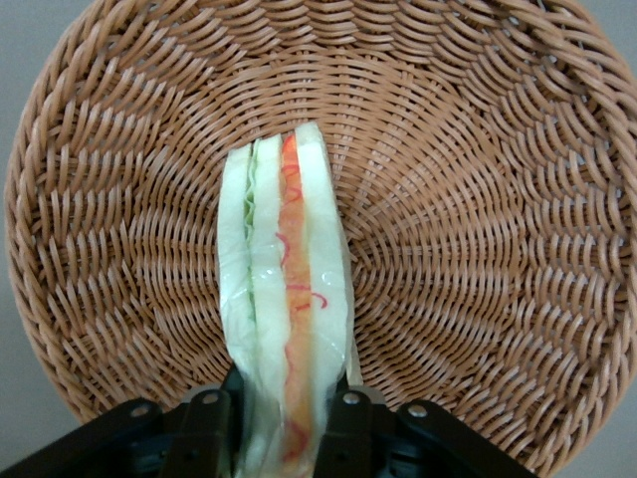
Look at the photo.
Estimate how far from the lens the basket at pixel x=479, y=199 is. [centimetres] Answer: 19.6cm.
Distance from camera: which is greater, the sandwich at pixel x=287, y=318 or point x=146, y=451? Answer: The sandwich at pixel x=287, y=318.
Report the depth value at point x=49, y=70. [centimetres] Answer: 15.9cm.
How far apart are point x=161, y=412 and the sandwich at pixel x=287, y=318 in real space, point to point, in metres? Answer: 0.048m.
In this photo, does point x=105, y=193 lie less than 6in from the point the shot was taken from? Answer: No.
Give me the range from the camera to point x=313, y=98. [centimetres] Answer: 19.3cm.
